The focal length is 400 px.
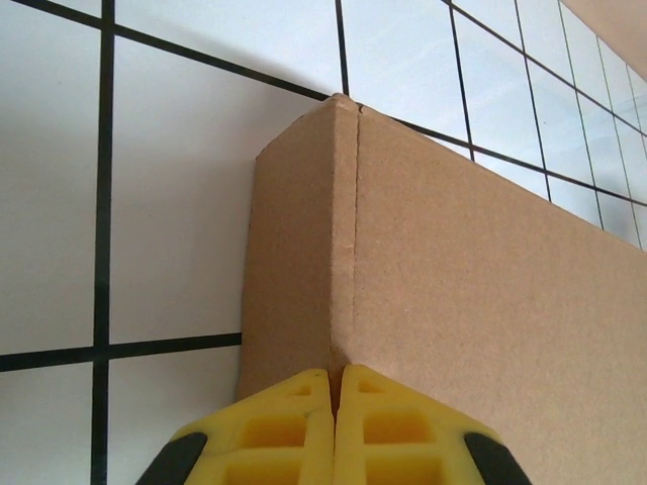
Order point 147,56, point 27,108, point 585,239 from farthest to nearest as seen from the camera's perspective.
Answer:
point 585,239 > point 147,56 > point 27,108

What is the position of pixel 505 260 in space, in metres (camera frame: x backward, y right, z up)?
(-0.148, 0.068, -0.006)

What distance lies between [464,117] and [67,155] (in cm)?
21.6

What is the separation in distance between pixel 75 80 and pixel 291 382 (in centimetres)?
10.7

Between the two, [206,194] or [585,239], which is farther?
[585,239]

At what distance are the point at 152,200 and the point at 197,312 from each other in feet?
0.124

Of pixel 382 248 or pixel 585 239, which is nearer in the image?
pixel 382 248

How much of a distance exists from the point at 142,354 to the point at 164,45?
10.2cm

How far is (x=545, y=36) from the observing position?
35.5 cm

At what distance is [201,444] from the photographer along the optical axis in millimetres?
61

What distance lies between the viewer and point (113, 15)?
127 mm

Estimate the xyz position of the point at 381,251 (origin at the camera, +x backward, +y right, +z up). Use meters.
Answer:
(-0.110, 0.016, -0.002)

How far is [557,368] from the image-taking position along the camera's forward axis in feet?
0.533

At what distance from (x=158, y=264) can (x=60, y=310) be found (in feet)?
0.093

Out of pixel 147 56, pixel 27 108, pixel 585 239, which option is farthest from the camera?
pixel 585 239

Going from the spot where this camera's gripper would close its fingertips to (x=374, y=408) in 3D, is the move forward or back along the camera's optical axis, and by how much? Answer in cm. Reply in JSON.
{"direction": "back", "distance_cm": 2.2}

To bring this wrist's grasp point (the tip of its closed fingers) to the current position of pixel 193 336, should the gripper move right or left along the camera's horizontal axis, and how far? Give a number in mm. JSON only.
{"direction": "left", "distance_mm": 41}

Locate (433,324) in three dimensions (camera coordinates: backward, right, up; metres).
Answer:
(-0.119, 0.033, -0.024)

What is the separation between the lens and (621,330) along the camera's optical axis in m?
0.212

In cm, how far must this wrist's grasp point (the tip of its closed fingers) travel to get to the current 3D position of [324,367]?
0.5

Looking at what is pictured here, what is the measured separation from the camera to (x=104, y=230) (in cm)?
11.5

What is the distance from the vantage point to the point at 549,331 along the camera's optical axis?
161 mm

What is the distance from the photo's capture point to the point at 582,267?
7.49 inches

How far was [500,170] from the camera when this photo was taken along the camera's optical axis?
262 millimetres

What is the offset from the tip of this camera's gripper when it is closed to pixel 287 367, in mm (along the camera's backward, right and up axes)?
(-13, -10, 2)

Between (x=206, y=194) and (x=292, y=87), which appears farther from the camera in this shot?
(x=292, y=87)

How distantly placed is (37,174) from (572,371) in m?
0.209
